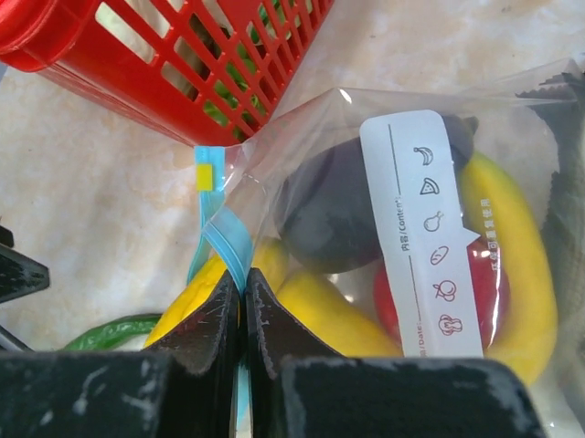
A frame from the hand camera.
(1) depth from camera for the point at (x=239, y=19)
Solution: I'd say 9.5 in.
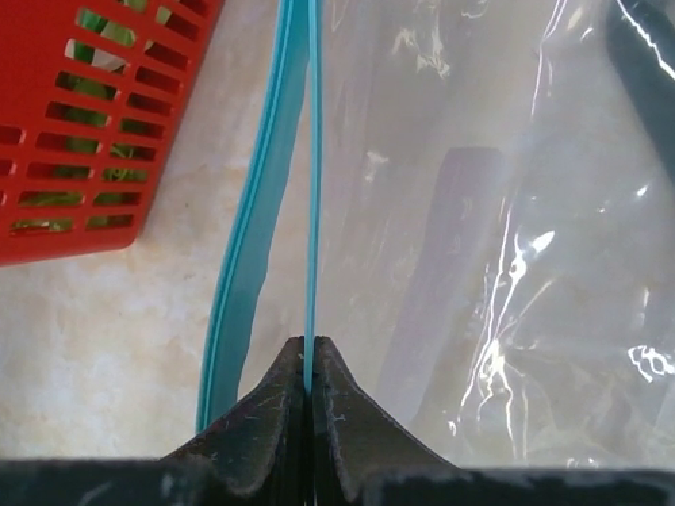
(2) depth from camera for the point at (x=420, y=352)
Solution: I'd say 12.2 in.
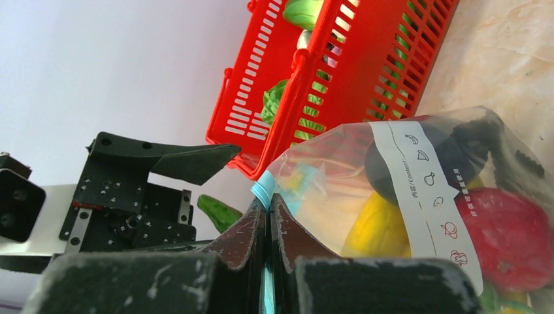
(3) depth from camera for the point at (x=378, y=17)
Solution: I'd say 14.2 in.
